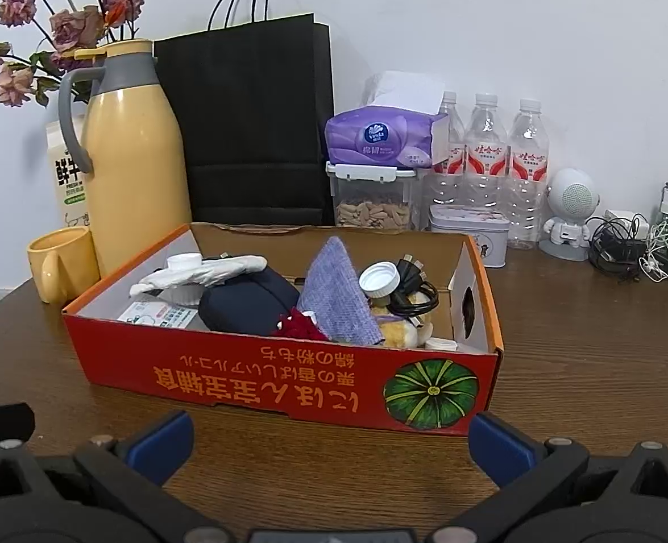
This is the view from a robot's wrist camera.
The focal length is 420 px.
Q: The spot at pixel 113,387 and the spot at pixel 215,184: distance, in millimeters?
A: Approximately 349 mm.
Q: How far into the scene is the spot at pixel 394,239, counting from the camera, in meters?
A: 0.449 m or so.
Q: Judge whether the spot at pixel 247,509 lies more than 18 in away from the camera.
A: no
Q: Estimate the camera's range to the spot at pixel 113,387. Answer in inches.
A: It's roughly 12.3 in from the lens.
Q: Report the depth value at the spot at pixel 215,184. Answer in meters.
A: It's about 0.582 m away.
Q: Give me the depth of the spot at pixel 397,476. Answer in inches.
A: The camera is 9.2 in from the spot at pixel 397,476.
